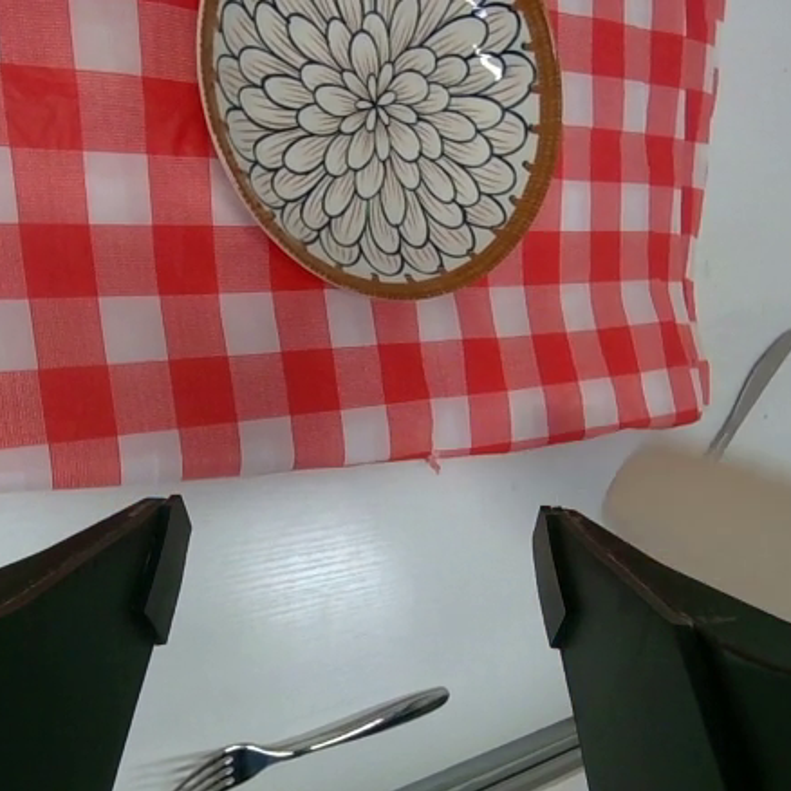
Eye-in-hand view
Input: How much does the wrist need to advance for the fingertips to be even with the silver utensil handle seen at x=398, y=712? [metres] Round it. Tell me briefly.
Output: The silver utensil handle seen at x=398, y=712: 0.07m.
Input: How much does the wrist need to advance for the fingertips to be even with the fork seen at x=214, y=772? [metres] Round it. Tell me briefly.
Output: Estimated 0.03m.
Input: to reach the fork seen at x=214, y=772 do the jaws go right? (Y/N)
Output: N
Input: Forward gap along the gripper's pointing direction between gripper tips and the plate seen at x=387, y=130? [metres] Round it. Tell me briefly.
Output: Still 0.29m.
Input: Is the gripper more to the left than the silver utensil handle seen at x=398, y=712 is? (Y/N)
Output: Y
